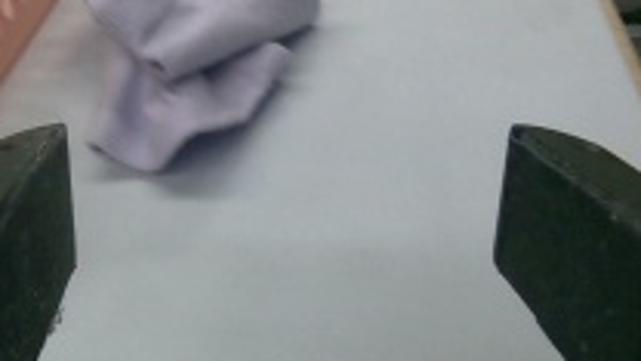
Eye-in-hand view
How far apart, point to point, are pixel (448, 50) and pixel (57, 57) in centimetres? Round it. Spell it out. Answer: Seventeen centimetres.
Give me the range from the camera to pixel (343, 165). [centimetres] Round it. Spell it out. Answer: Twenty-one centimetres.
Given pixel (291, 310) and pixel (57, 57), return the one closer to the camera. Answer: Pixel (291, 310).
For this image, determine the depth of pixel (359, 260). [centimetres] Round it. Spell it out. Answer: Eighteen centimetres.
